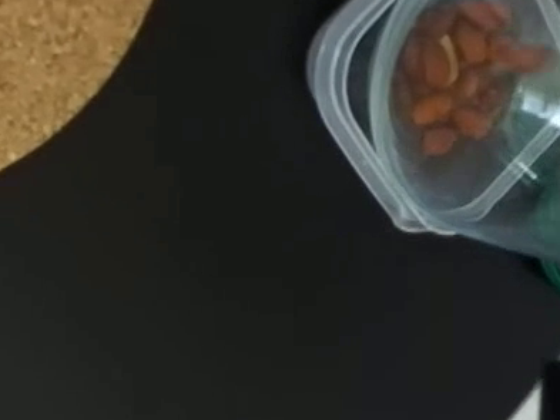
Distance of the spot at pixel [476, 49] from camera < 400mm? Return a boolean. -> true
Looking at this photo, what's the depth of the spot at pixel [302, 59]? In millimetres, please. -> 335mm
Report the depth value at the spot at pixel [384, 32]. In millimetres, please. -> 323mm
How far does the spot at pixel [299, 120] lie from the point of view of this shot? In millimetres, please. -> 341mm
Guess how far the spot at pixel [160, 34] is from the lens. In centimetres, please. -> 31.0cm
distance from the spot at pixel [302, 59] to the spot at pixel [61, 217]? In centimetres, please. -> 8.9cm
